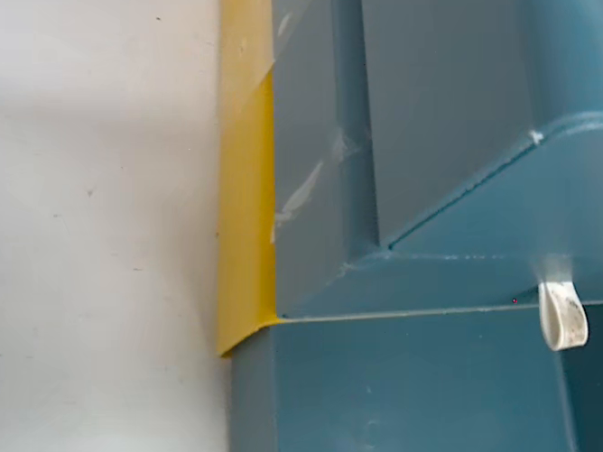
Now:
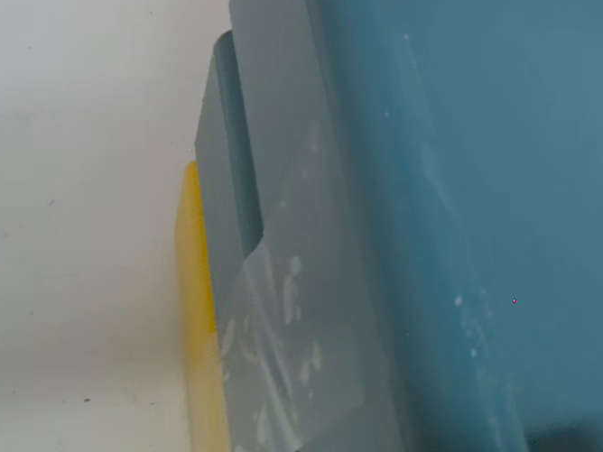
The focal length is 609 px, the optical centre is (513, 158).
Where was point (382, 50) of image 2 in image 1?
out of view
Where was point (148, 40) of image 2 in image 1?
out of view
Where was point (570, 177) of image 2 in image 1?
out of view
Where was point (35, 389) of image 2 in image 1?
out of view
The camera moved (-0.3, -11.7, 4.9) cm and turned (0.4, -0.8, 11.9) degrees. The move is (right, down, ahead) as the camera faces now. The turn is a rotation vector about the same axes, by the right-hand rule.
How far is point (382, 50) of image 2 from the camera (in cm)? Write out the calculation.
Same point in image 1: out of view, so can't triangulate
Depth ≈ 10.9 cm
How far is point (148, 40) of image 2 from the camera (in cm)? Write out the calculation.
Same point in image 1: out of view, so can't triangulate
Depth ≈ 33.8 cm
